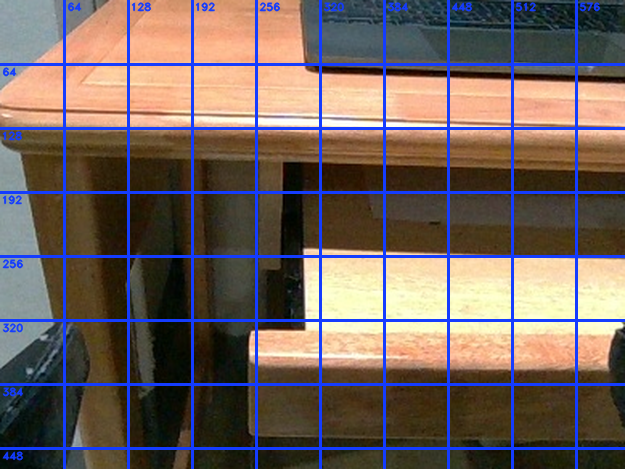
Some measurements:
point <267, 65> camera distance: 41 cm
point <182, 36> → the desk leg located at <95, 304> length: 20 cm
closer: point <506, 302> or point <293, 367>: point <293, 367>
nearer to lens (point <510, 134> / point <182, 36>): point <510, 134>
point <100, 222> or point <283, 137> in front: point <283, 137>
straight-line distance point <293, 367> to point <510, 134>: 17 cm
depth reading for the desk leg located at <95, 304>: 41 cm
